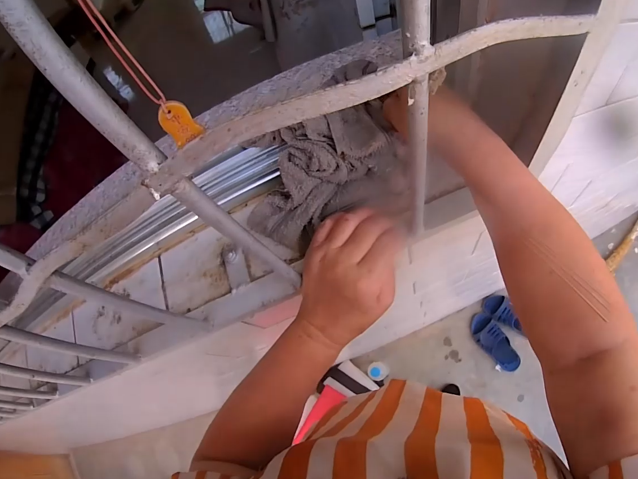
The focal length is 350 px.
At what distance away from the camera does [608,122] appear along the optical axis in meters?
0.233

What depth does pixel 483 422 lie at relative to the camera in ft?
0.849

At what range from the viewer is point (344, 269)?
270 millimetres

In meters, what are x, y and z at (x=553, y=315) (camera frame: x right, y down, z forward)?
(0.157, 0.054, 0.193)

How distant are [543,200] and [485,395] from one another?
119.7 centimetres

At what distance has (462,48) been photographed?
122mm

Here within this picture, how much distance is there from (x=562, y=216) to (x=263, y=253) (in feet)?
0.704

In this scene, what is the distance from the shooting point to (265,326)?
43.6 centimetres

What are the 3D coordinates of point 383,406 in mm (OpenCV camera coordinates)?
(63, 186, 350)

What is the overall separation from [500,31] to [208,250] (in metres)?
0.346

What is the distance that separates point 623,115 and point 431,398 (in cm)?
38.1

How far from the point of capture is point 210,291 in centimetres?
36.4

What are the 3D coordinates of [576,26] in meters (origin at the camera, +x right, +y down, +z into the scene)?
(0.125, -0.115, 0.118)

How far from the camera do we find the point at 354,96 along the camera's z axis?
13.2 cm

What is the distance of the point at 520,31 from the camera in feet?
0.389

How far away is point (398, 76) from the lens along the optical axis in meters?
0.128
